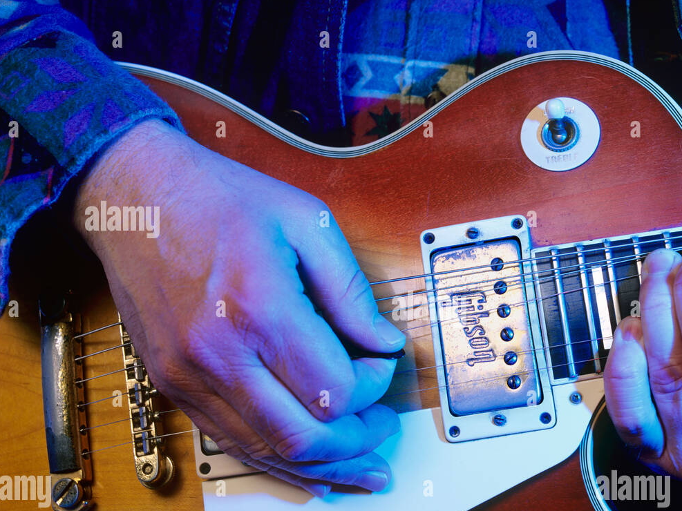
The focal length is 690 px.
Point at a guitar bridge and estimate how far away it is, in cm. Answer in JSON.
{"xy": [144, 420], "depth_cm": 29.9}
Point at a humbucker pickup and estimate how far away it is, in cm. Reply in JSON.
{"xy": [485, 330], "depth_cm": 27.9}
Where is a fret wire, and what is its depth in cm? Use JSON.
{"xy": [563, 312], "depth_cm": 27.4}
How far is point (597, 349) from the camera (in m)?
0.27
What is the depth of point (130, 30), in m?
0.36
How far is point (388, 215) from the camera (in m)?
0.29
